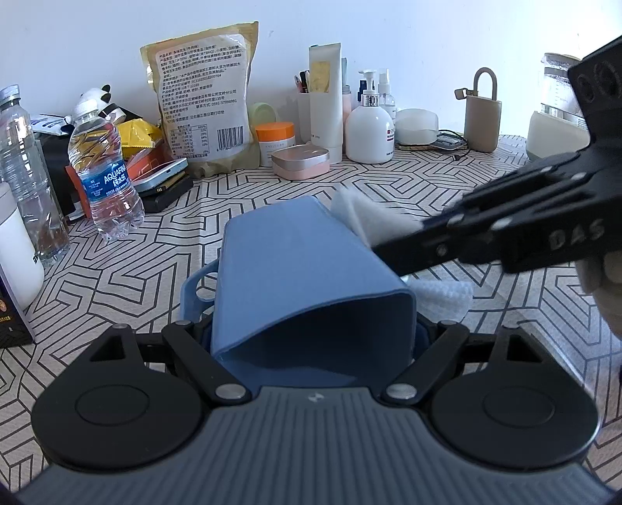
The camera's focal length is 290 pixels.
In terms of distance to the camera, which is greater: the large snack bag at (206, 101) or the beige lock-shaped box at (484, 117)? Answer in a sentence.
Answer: Checking the large snack bag at (206, 101) against the beige lock-shaped box at (484, 117), the farther from the camera turns out to be the beige lock-shaped box.
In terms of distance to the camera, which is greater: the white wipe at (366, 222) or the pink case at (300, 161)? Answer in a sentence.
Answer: Checking the white wipe at (366, 222) against the pink case at (300, 161), the farther from the camera turns out to be the pink case.
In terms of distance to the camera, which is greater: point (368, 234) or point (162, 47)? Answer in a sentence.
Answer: Checking point (368, 234) against point (162, 47), the farther from the camera turns out to be point (162, 47).
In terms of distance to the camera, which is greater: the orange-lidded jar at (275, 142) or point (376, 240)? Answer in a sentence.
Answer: Checking the orange-lidded jar at (275, 142) against point (376, 240), the farther from the camera turns out to be the orange-lidded jar at (275, 142).
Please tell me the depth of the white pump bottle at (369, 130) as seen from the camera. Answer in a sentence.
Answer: The range from the camera to the white pump bottle at (369, 130) is 39.4cm.
